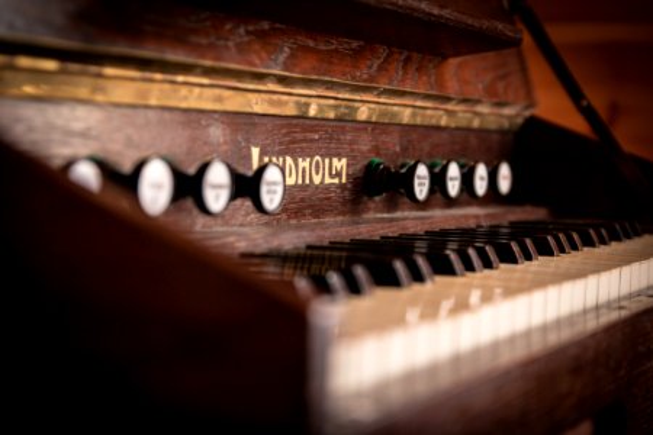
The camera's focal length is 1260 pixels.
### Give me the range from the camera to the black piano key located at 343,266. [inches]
approximately 24.2 inches

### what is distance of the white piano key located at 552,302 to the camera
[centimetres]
approximately 63.8 centimetres

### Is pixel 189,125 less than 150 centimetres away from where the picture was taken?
yes

